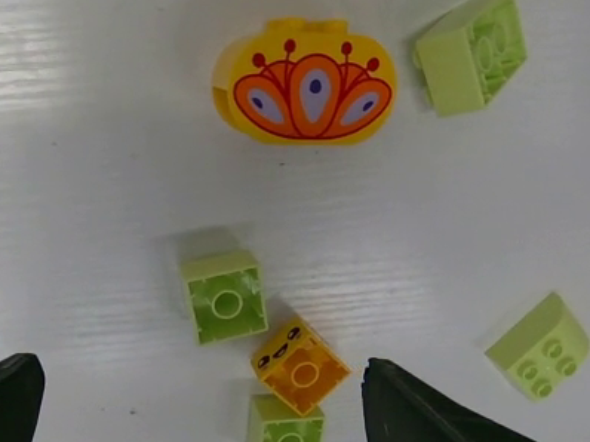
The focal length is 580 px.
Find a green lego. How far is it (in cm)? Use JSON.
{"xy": [469, 55], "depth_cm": 20.9}
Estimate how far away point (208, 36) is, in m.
0.220
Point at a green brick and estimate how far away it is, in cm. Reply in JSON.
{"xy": [283, 441], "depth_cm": 27.8}
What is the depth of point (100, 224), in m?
0.240
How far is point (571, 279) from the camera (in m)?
0.299
